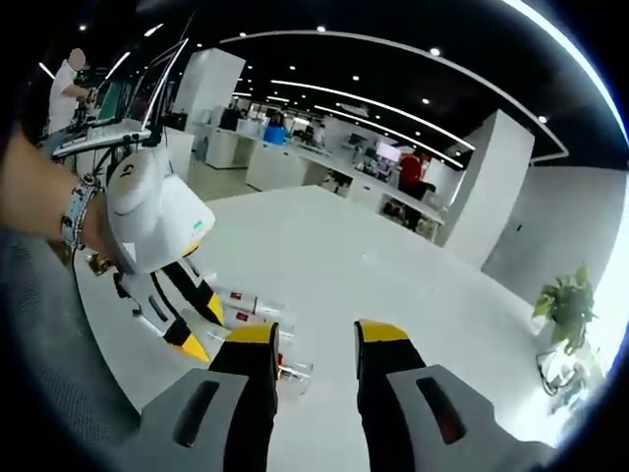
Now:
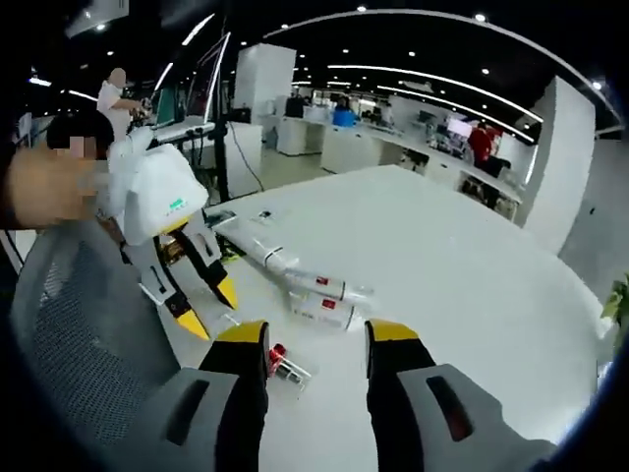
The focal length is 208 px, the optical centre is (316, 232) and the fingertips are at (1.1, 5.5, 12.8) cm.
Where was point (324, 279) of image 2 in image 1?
[238, 294]
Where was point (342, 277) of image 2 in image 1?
[255, 293]
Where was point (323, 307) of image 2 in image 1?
[238, 320]
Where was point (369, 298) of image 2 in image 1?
[281, 312]
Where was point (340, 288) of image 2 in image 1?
[252, 303]
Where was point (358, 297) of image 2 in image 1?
[270, 311]
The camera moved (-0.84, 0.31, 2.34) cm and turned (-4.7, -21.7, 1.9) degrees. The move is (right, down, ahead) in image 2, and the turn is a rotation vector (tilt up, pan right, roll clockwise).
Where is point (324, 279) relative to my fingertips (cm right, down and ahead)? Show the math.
In image 1: (238, 294)
Lens distortion: small
Without the rotation = (238, 294) rotated by (4.7, 21.7, -1.9) degrees = (322, 274)
Shift in y = 274 - 279 = -5 px, too small to triangulate
Depth by eye ≈ 26.5 cm
Right of the camera = (x - centre x) × depth / focal length = (324 - 316) × 26.5 / 208 = 1.0 cm
Down from the camera = (y - centre y) × depth / focal length = (279 - 232) × 26.5 / 208 = 6.0 cm
Offset = (right, down, depth) - fingertips = (1.0, 6.0, 26.5) - (1.1, 5.5, 12.8) = (-0.1, 0.5, 13.7) cm
If I closed now, would that point be between the fingertips? no
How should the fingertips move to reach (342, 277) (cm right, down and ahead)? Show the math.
In image 1: (255, 293)
Lens distortion: small
Without the rotation = (255, 293) rotated by (4.7, 21.7, -1.9) degrees = (338, 274)
Shift in x = 338 - 342 = -4 px, too small to triangulate
Depth by eye ≈ 31.1 cm
Right of the camera ≈ 4.0 cm
Down from the camera ≈ 6.9 cm
Offset = (right, down, depth) - fingertips = (4.0, 6.9, 31.1) - (1.1, 5.5, 12.8) = (2.9, 1.4, 18.3) cm
If I closed now, would that point be between the fingertips? no
